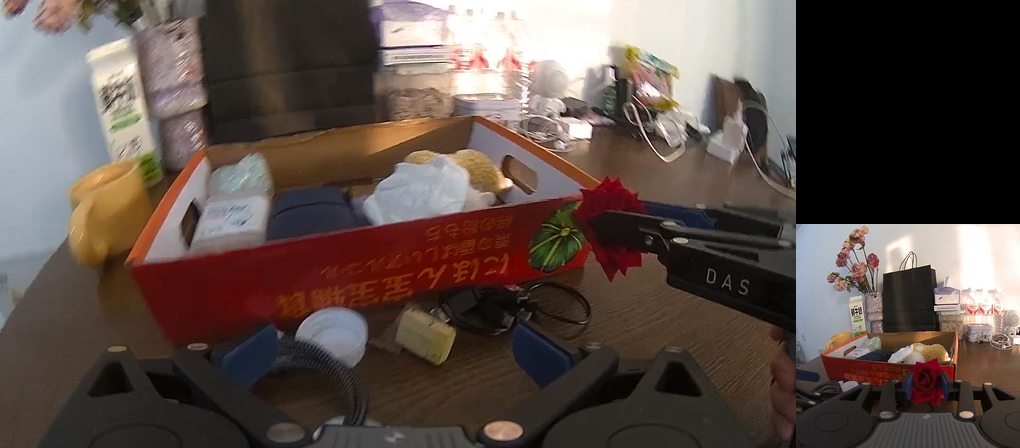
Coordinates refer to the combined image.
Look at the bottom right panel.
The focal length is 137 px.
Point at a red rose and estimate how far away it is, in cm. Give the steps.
Location: (926, 383)
Edge pixels: (926, 402), (927, 361)
Apparent size = sqrt((927 - 926)**2 + (402 - 361)**2) = 41 px
Physical size ~ 4.4 cm
Distance from the camera = focal length * physical size / apparent size = 137 * 4.4 / 41 = 14.7 cm
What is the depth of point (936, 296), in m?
0.512
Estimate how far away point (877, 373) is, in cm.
23.4
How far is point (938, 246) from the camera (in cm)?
55.8
